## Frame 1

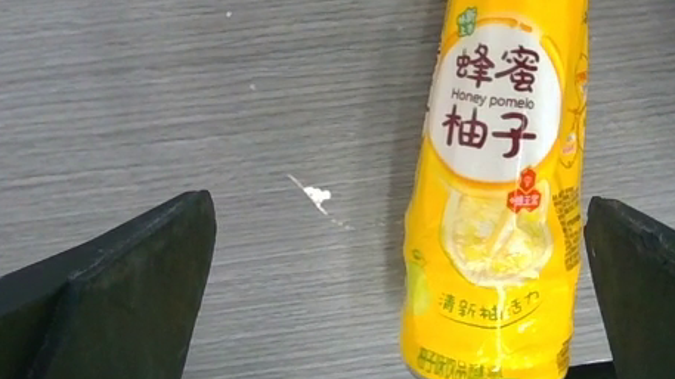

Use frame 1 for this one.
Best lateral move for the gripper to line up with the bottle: right.
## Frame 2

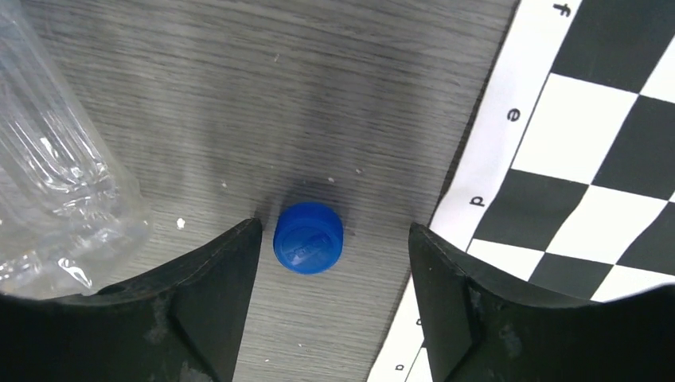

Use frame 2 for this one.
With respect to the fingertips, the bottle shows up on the left side of the frame.
